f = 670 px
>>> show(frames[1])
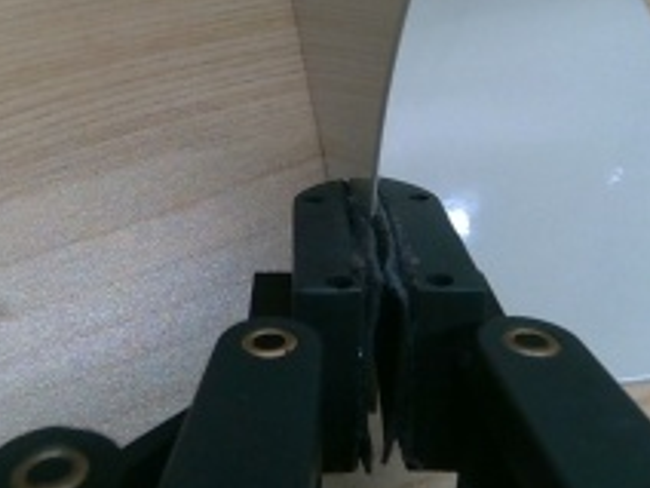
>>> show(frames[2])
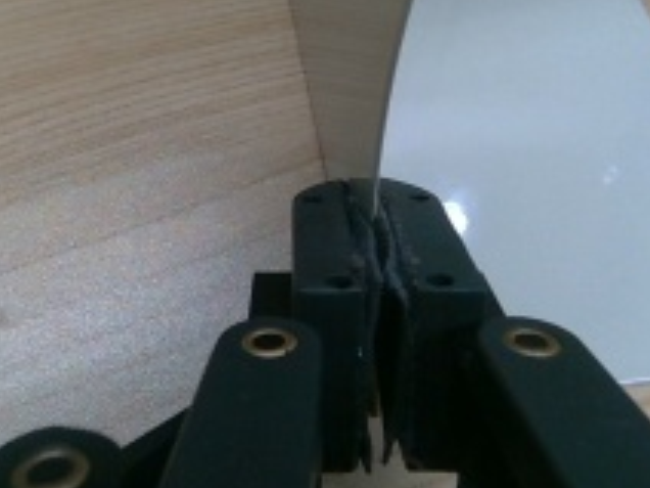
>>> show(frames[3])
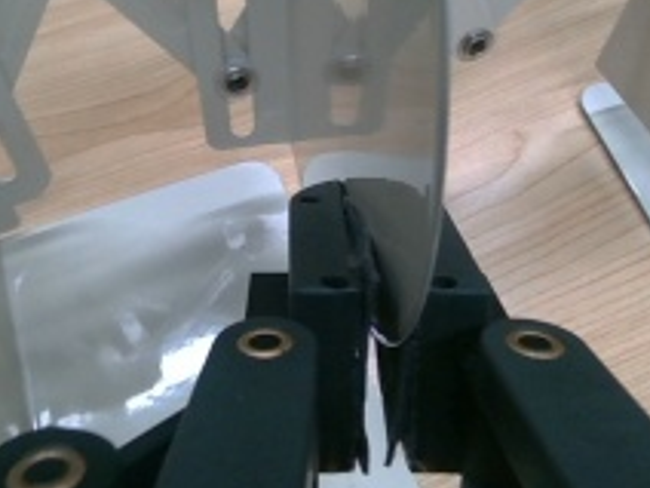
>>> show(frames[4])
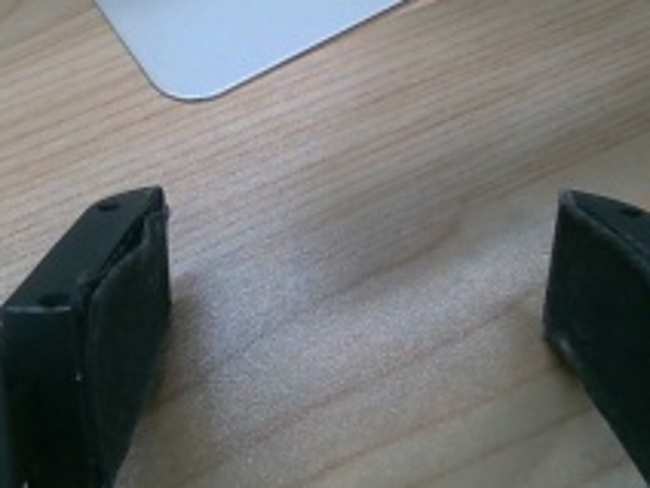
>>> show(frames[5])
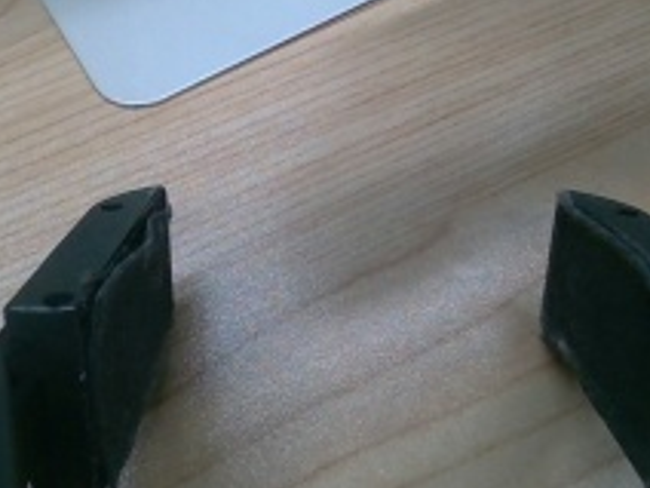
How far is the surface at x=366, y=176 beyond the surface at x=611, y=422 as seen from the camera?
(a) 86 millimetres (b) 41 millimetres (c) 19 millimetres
(b)
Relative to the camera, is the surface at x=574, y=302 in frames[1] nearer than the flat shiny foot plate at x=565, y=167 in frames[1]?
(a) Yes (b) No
(a)
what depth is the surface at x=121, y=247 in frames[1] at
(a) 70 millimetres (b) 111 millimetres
(b)
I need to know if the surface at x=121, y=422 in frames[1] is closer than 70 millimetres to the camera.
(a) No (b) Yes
(a)
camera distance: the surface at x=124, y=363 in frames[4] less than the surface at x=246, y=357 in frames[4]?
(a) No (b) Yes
(b)
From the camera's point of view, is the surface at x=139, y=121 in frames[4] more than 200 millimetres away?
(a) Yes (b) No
(b)
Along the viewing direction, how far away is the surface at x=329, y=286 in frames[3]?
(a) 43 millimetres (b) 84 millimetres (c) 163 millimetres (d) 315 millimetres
(b)
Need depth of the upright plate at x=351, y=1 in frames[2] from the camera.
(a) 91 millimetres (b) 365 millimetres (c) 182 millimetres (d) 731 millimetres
(a)
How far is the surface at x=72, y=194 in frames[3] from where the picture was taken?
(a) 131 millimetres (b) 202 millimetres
(b)
